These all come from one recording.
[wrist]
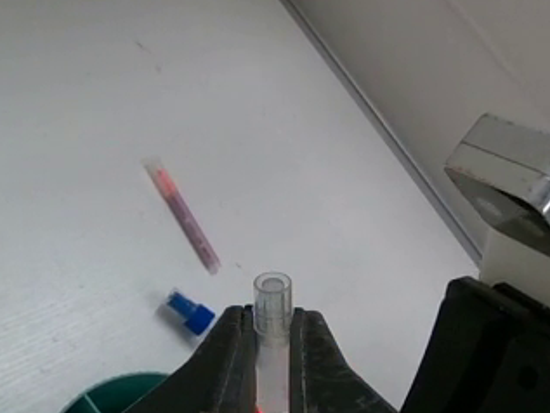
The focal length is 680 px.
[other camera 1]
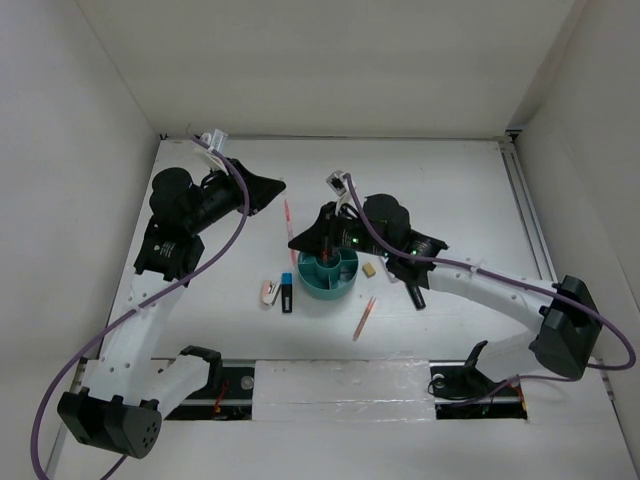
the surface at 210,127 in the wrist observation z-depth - 707 mm
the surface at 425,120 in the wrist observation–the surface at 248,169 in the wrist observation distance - 319 mm
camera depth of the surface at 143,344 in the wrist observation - 530 mm
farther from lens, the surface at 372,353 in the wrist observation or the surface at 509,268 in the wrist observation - the surface at 372,353 in the wrist observation
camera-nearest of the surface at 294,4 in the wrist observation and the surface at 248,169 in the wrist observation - the surface at 248,169 in the wrist observation
